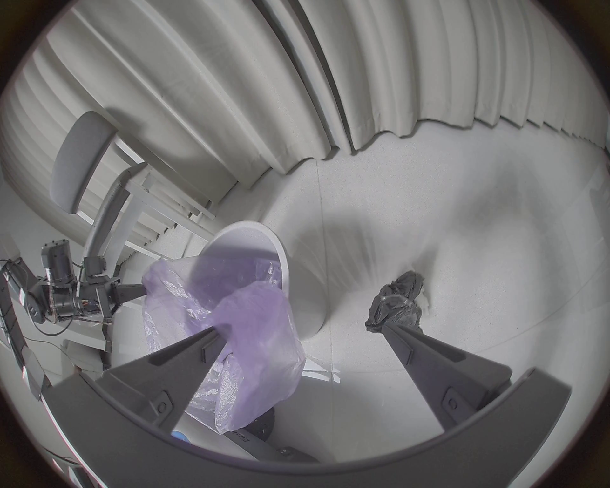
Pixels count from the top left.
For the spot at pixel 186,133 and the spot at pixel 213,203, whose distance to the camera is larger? The spot at pixel 213,203
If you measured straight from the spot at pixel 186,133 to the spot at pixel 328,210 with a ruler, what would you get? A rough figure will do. 69 cm
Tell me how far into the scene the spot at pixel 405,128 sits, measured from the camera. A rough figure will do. 45 cm
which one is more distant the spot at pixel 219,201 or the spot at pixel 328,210 The spot at pixel 219,201
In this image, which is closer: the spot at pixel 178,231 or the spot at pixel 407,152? The spot at pixel 407,152
